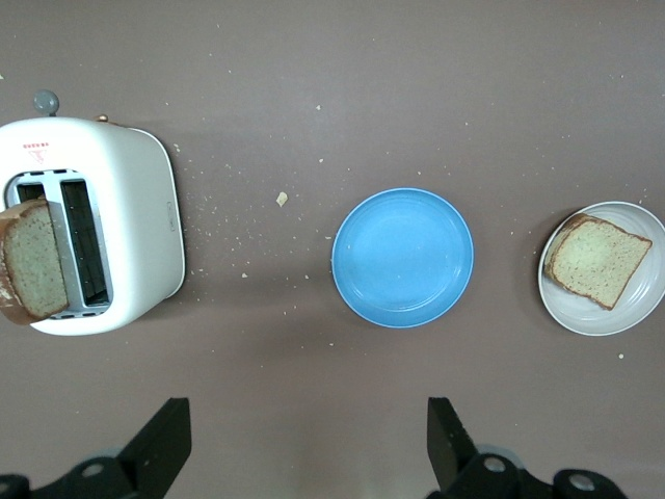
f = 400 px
Question: Between the toaster and the image centre, which has the smaller pixel x-coordinate, the centre or the object?
Answer: the object

Question: To blur out the toaster for privacy, which half of the image can stay sharp, left or right?
Answer: right

